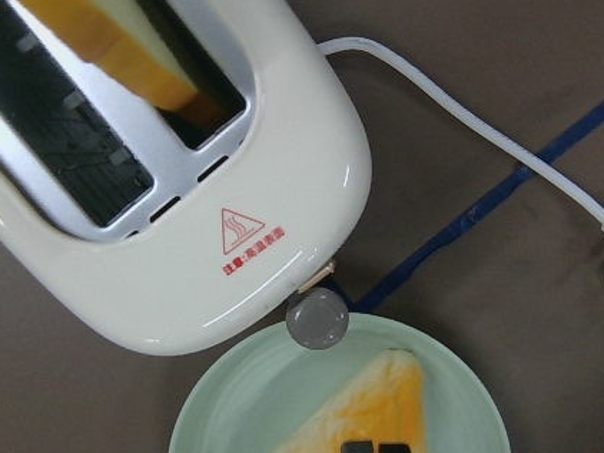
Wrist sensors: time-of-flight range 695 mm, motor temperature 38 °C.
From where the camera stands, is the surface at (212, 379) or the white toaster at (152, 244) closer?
white toaster at (152, 244)
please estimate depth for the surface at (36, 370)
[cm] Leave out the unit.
39.9
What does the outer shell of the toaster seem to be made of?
It seems to be made of smooth, glossy plastic.
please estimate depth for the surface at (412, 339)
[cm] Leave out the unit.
37.2
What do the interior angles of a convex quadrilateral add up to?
They add up to 360 degrees.
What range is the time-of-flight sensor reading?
The time-of-flight sensor is reading 695 mm.
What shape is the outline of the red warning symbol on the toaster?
A triangle
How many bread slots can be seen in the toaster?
Two slots
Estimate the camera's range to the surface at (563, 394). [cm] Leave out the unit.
39.1
